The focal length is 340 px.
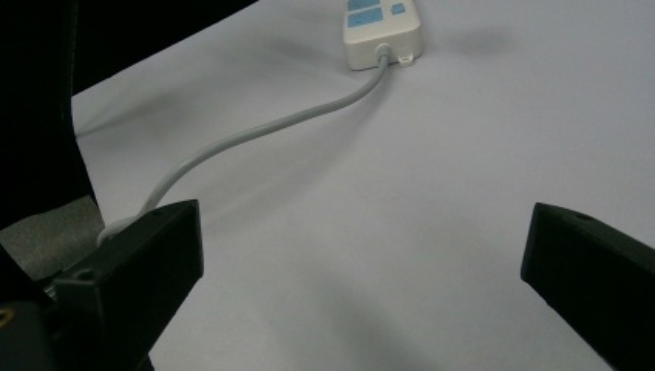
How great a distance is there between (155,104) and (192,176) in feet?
0.57

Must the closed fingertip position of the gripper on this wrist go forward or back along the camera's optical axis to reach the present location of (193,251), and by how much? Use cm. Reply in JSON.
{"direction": "back", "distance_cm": 2.3}

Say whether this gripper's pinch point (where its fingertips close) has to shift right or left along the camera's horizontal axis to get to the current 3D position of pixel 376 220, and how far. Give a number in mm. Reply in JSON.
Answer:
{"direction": "right", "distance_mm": 20}

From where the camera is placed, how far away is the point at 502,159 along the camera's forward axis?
0.20m

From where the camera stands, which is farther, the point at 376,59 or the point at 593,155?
the point at 376,59

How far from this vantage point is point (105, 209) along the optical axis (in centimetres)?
28.2

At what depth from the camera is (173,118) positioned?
1.171ft

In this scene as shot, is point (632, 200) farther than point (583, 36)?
No

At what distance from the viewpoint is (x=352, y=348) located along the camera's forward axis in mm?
155

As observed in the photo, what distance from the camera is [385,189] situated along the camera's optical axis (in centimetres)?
21.3

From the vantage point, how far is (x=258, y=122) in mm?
304

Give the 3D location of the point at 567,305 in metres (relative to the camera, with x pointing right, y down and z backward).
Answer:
(0.055, 0.028, -0.077)

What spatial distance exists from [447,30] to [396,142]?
16.2 cm

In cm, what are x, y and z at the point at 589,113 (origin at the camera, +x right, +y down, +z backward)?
(16.4, -4.5, -20.8)

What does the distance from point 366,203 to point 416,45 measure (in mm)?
169

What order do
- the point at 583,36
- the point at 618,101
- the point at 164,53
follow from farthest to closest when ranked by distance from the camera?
the point at 164,53, the point at 583,36, the point at 618,101

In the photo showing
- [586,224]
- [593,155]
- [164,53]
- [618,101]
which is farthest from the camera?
[164,53]

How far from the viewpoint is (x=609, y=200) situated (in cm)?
16.8

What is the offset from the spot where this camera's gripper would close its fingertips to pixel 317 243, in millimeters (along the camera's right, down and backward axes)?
(-14, 28, -87)

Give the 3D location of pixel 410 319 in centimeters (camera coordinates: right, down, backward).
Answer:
(3.9, 6.3, -15.7)

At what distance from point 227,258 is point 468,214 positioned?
14.6 centimetres

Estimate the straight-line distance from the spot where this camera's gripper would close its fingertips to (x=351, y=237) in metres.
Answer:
0.09

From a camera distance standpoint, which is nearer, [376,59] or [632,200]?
[632,200]

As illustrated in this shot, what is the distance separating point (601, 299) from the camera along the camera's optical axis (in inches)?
2.68

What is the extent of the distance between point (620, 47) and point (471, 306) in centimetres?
23.0

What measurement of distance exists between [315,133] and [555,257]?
0.21 m

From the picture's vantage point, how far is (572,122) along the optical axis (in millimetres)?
207
